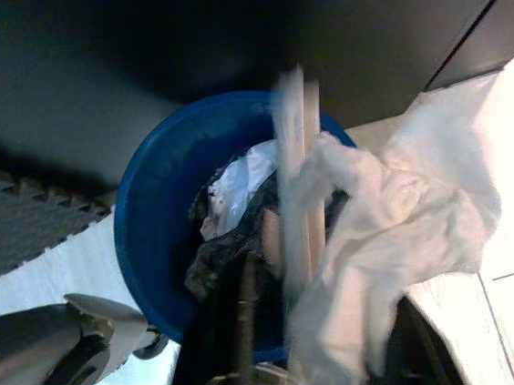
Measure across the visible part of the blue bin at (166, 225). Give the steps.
Real size ~ 25.5 cm
Endpoints: (134, 299), (225, 94)
Size in pixels = sqrt((225 - 134)**2 + (299 - 94)**2) = 224 px
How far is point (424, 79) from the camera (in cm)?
58.6
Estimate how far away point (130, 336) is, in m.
0.443
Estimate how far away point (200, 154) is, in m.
0.513
